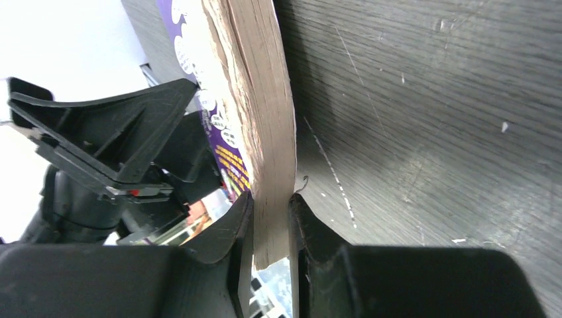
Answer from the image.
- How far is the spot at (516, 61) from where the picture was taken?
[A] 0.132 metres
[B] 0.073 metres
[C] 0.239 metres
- [B]
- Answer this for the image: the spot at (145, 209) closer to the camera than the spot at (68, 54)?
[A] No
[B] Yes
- [B]
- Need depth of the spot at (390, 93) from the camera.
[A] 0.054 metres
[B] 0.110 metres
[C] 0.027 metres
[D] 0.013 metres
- [B]
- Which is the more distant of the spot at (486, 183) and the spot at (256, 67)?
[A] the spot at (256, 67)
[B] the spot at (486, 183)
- [A]
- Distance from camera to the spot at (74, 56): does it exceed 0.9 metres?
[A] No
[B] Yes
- [A]
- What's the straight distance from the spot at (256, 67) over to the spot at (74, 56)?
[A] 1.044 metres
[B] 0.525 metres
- [B]
